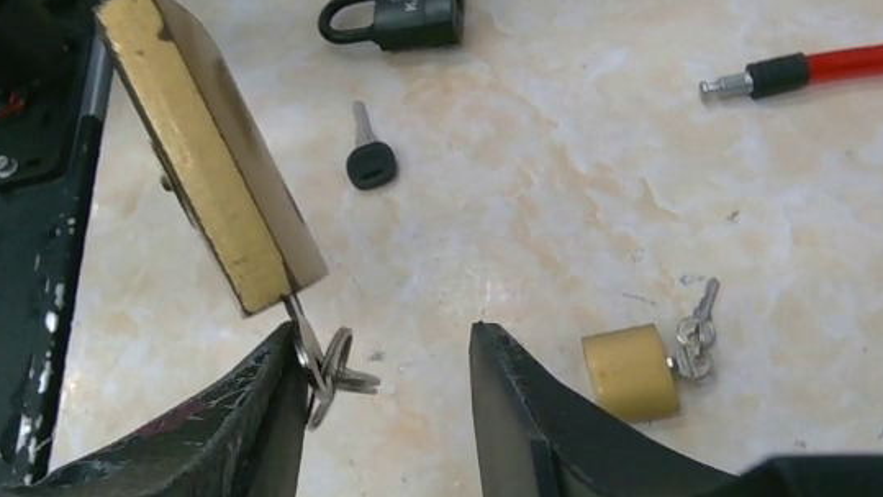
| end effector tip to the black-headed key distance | 23.6 centimeters |
